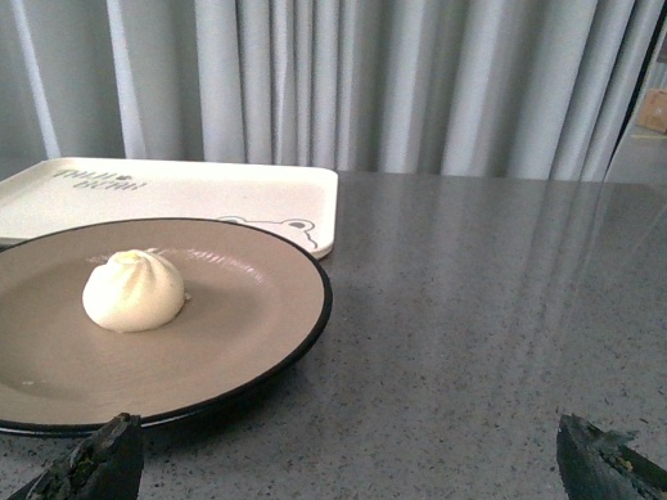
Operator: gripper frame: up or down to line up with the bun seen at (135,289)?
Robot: For pointing at the bun seen at (135,289), the required vertical shift in the gripper's own frame is down.
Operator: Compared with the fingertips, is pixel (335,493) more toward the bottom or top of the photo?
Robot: Pixel (335,493) is closer to the bottom edge than the fingertips.
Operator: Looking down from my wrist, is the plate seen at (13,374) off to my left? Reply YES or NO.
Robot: YES
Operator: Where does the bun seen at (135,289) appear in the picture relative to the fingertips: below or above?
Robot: In the picture, the bun seen at (135,289) is above the fingertips.
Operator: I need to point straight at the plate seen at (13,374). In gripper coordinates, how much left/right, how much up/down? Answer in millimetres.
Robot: It's 152 millimetres left and 86 millimetres down in the gripper's frame.
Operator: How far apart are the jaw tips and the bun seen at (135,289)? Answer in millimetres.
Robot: It's 214 millimetres.
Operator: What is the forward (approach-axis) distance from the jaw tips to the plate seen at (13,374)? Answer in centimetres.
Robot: Still 13.1 centimetres.
